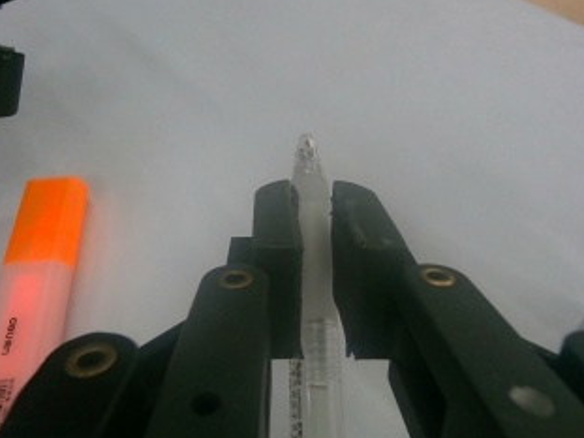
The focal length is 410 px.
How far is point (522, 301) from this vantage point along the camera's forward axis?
0.16m

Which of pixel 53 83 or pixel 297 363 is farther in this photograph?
pixel 53 83

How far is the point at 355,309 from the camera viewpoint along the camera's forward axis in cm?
7.8

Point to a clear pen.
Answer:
(310, 187)

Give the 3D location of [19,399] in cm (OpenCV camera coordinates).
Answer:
(-3.5, 2.3, 5.1)

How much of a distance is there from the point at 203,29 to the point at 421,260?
189 mm

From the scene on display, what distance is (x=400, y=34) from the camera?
24.4 centimetres

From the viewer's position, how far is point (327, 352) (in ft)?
0.27

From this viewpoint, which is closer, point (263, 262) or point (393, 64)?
point (263, 262)

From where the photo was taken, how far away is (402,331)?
7.3 centimetres

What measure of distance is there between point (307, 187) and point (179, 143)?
0.385 ft

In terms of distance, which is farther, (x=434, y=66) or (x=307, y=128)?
(x=434, y=66)

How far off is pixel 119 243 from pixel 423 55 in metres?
0.19

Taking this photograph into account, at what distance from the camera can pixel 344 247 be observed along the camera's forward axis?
8.4 centimetres

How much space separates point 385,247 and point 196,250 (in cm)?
10.8

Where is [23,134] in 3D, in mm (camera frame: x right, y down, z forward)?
(-135, -43, 202)

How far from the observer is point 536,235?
17.2 cm

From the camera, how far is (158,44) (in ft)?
0.79
